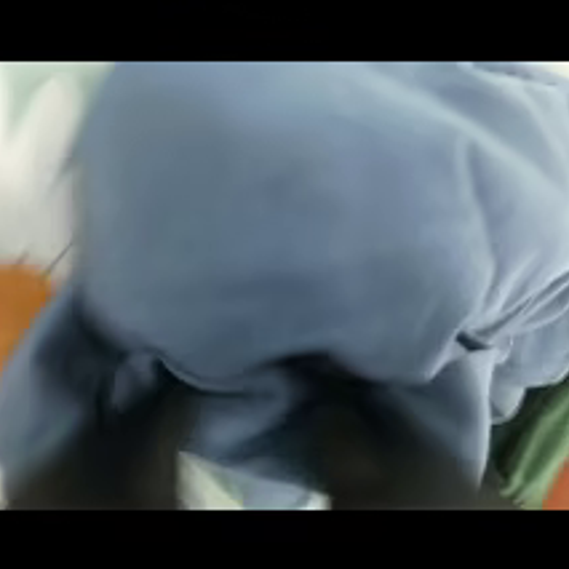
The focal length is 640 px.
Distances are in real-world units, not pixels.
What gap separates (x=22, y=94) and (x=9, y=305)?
0.052 metres

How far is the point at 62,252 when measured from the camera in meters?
0.165

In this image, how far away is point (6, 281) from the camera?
0.155m

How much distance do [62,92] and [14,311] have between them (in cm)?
5.6

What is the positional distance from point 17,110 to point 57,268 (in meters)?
0.043

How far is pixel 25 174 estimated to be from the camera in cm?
14.8

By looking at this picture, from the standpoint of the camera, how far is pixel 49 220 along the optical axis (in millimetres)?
159

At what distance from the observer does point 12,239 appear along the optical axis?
15.3cm

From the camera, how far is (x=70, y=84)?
0.144 metres

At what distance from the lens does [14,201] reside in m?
0.150

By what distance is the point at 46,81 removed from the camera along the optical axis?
0.459 ft

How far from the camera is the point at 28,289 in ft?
0.527

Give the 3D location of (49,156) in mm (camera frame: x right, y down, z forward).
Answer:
(-55, -30, 150)

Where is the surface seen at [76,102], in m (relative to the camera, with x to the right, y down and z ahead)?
(-0.048, -0.042, 0.147)

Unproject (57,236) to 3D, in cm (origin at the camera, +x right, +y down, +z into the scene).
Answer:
(-5.8, -1.2, 16.2)
